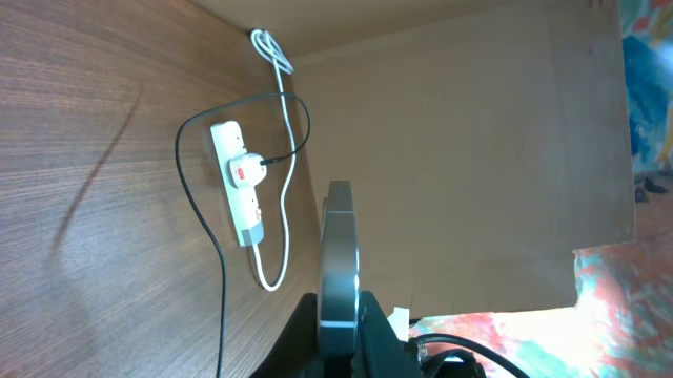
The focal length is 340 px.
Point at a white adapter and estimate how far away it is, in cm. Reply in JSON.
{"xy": [244, 172], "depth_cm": 51.1}
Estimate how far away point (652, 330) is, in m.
2.081
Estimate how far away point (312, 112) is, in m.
0.918
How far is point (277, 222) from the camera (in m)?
0.704
